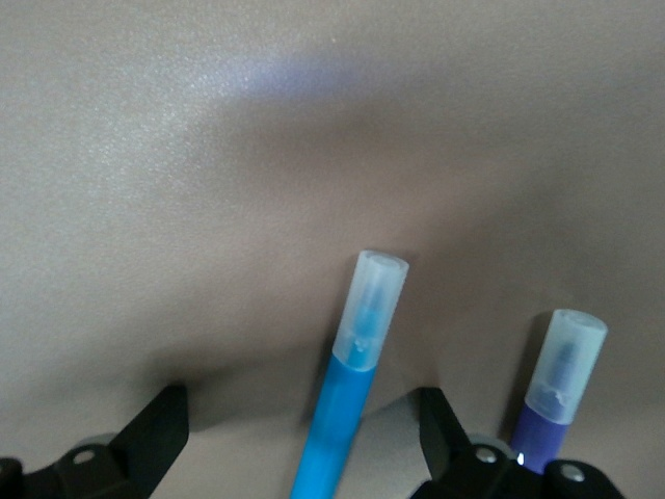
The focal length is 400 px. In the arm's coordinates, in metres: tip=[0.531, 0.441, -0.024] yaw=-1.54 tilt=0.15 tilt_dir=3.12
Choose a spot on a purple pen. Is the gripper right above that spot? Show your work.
Purple pen: pixel (556, 400)
Going straight down, the gripper lands at: (308, 397)
Offset right in the picture ≈ 0.084 m
Offset up in the picture ≈ 0.016 m
Picture right, in the arm's axes = (cos(yaw), sin(yaw)) = (cos(-1.54), sin(-1.54)) = (0.031, -1.000)
Picture up, in the arm's axes = (-sin(yaw), cos(yaw)) = (1.000, 0.031)
Move = offset right * picture right + offset up * picture up = 0.084 * (0.031, -1.000) + 0.016 * (1.000, 0.031) = (0.019, -0.084) m
New position = tip + move = (0.531, 0.441) + (0.019, -0.084) = (0.550, 0.357) m
Length of the move = sqrt(0.019^2 + (-0.084)^2) = 0.086 m
Lined up (within 0.02 m)? 0.086 >= 0.02, so no
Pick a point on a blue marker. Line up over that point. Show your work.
Blue marker: pixel (348, 405)
Going straight down, the gripper lands at: (308, 397)
Offset right in the picture ≈ 0.015 m
Offset up in the picture ≈ 0.017 m
Picture right, in the arm's axes = (cos(yaw), sin(yaw)) = (cos(-1.54), sin(-1.54)) = (0.031, -1.000)
Picture up, in the arm's axes = (-sin(yaw), cos(yaw)) = (1.000, 0.031)
Move = offset right * picture right + offset up * picture up = 0.015 * (0.031, -1.000) + 0.017 * (1.000, 0.031) = (0.017, -0.014) m
New position = tip + move = (0.531, 0.441) + (0.017, -0.014) = (0.548, 0.427) m
Length of the move = sqrt(0.017^2 + (-0.014)^2) = 0.022 m
Lined up already (within 0.02 m)? 0.022 >= 0.02, so no
